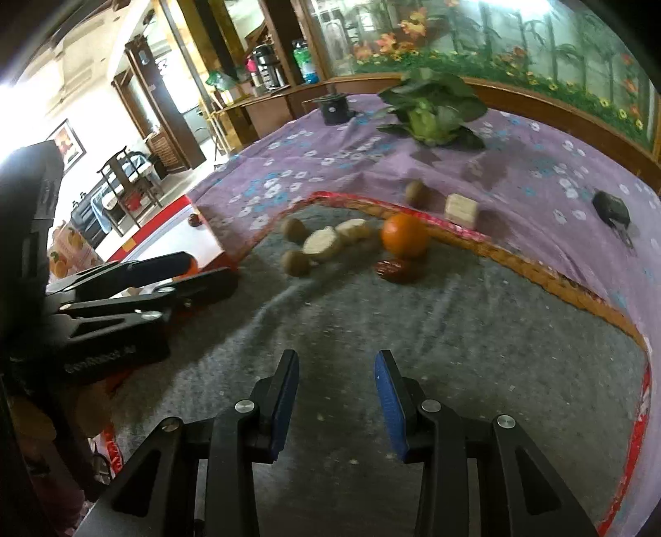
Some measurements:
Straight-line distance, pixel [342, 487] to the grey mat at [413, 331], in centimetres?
roughly 10.9 cm
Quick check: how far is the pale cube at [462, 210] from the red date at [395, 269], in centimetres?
roughly 8.6 cm
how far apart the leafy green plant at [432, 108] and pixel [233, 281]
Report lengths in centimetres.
roughly 33.1 cm
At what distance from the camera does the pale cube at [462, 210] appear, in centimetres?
roughly 18.9 cm
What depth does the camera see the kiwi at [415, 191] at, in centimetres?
roughly 22.3 cm
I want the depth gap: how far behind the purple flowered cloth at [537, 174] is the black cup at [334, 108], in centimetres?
roughly 18.3 cm
